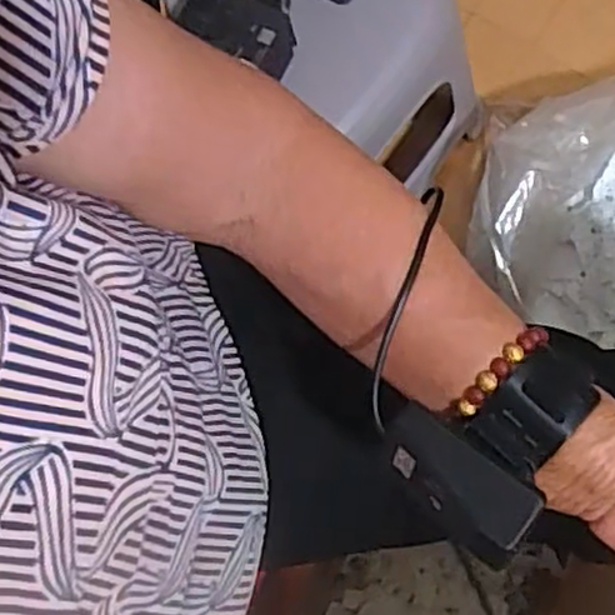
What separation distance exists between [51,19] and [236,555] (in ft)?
0.90

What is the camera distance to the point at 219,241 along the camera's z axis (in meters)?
0.39

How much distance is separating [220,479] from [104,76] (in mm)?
218

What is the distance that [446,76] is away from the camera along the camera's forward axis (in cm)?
69.0

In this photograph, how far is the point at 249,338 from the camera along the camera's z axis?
47.4 centimetres

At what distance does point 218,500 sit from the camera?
16.76 inches

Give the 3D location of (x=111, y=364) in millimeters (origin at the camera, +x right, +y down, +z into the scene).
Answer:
(-67, 20, 316)

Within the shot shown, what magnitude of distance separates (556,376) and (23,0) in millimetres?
236

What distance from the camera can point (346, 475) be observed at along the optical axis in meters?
0.49

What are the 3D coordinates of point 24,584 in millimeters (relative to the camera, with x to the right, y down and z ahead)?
(-88, 88, 292)

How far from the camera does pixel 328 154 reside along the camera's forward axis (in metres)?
0.36

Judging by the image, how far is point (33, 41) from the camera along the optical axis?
26.1cm

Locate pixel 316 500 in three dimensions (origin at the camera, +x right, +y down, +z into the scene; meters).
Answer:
(0.009, 0.114, 0.503)

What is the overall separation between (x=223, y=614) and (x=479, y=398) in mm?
182

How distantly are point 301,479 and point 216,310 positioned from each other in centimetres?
11.2

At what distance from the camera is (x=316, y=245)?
35.7 cm

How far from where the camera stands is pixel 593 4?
2.978ft

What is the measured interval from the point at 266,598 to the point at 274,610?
0.043ft
